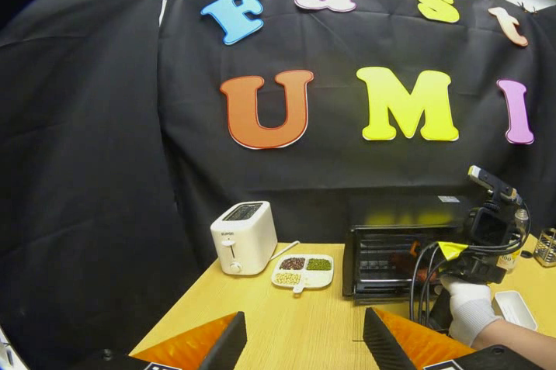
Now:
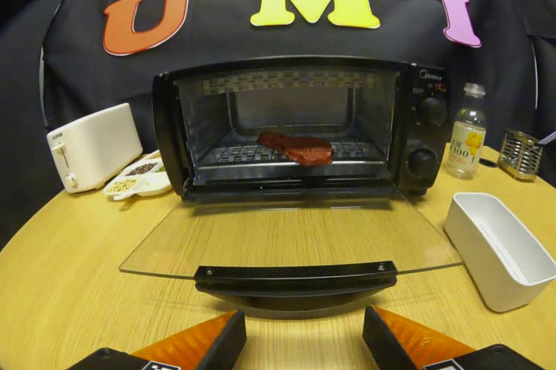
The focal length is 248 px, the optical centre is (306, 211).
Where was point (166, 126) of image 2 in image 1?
[351, 258]
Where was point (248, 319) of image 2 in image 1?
hidden
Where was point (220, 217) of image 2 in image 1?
[374, 307]
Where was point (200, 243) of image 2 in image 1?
hidden
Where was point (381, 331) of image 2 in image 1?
on the gripper
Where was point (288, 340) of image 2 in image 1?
hidden
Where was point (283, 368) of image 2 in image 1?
out of view
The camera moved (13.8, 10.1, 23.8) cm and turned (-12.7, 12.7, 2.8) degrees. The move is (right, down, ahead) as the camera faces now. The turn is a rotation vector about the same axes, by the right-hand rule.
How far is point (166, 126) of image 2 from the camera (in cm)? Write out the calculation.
Same point in image 1: (351, 258)
Lens distortion: too large to triangulate
Depth ≈ 22.7 cm
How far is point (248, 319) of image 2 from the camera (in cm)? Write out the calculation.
Same point in image 1: hidden, so can't triangulate
Depth ≈ 16.0 cm
